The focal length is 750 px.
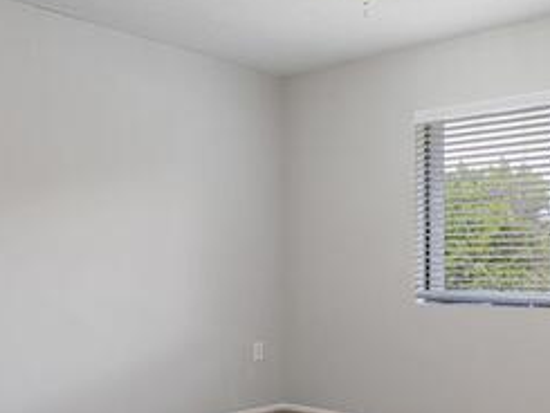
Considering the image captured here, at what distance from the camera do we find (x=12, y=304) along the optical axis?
13.4 ft

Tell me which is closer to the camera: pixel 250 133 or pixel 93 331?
pixel 93 331

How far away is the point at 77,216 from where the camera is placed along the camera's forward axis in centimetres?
434

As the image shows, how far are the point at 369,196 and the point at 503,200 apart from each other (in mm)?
929

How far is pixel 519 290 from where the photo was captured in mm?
3984

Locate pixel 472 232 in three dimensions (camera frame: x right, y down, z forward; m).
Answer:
(1.15, 0.15, 4.26)

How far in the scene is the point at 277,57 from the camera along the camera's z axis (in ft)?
16.0

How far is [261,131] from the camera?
523cm

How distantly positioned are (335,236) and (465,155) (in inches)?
41.8

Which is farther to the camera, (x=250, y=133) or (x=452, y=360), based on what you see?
(x=250, y=133)

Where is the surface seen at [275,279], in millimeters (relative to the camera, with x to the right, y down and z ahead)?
(21, 503, 5229)

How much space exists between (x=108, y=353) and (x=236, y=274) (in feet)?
3.23

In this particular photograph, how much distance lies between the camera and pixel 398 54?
463 centimetres

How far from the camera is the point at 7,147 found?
410cm

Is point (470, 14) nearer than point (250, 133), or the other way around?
point (470, 14)

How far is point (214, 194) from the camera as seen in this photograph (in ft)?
16.2

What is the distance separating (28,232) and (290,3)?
5.79 ft

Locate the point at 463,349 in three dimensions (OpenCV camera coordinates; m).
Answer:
(1.07, 0.81, 4.13)

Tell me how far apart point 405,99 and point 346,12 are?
0.80 meters

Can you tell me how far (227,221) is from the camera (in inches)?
197

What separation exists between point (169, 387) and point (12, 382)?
93 centimetres
